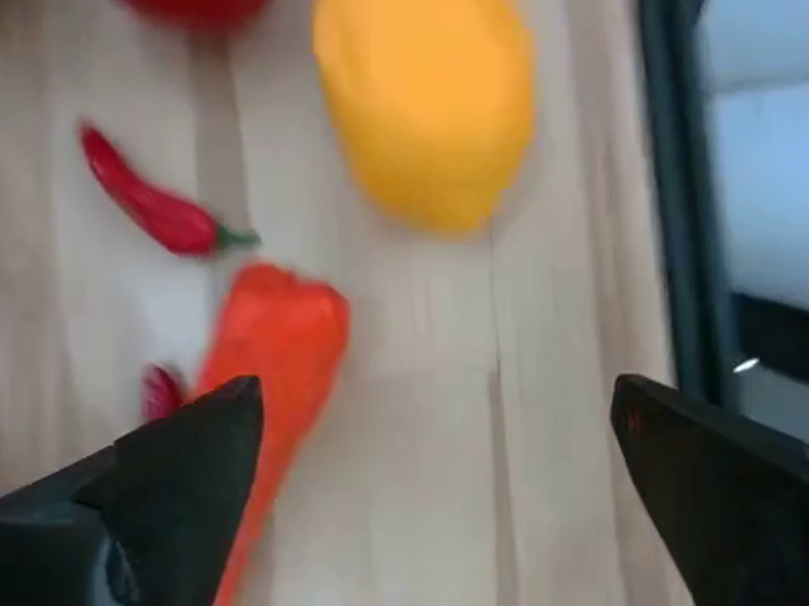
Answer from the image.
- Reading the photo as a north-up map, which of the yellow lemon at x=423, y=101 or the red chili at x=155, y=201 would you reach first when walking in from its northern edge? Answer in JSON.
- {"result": "the yellow lemon"}
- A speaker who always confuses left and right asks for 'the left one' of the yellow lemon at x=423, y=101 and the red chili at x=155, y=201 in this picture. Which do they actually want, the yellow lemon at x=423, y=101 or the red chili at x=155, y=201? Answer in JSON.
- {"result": "the yellow lemon"}
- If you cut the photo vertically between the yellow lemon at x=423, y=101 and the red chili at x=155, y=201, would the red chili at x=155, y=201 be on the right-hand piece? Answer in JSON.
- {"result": "no"}
